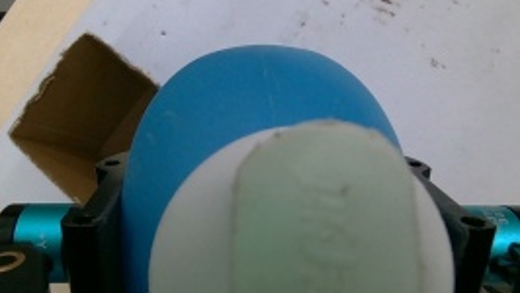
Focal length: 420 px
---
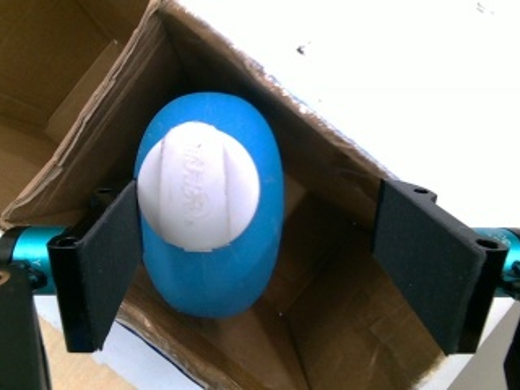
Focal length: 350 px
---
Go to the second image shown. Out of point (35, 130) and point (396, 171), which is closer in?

Point (35, 130).

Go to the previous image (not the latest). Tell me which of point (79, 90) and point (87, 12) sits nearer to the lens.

Point (79, 90).

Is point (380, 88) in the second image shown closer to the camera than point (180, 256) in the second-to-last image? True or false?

False.

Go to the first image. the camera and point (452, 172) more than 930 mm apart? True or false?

False.

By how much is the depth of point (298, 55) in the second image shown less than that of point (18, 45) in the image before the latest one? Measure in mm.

187 mm.

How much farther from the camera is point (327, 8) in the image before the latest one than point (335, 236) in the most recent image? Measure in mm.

164 mm.

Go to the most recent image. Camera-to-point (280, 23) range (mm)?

285 mm.

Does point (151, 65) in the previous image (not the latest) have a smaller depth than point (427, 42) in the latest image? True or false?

False.

